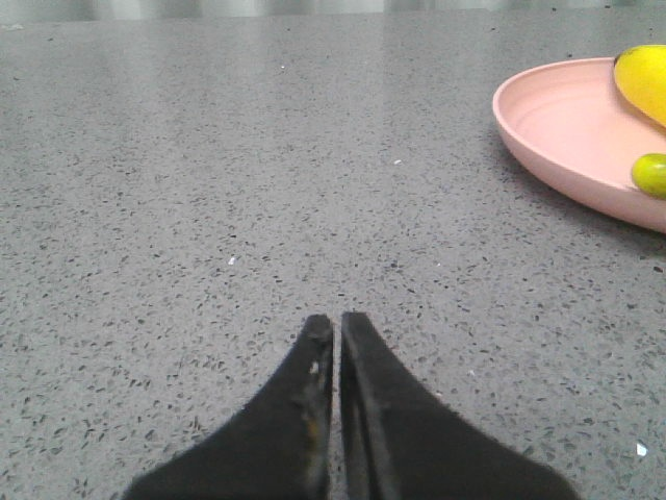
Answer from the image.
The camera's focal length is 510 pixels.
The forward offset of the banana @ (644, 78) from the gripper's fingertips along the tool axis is 0.214 m.
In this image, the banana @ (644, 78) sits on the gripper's right.
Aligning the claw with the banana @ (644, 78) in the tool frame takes 0.185 m right and 0.048 m up.
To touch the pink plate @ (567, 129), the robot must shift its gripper 0.146 m right, 0.018 m up and 0.217 m forward.
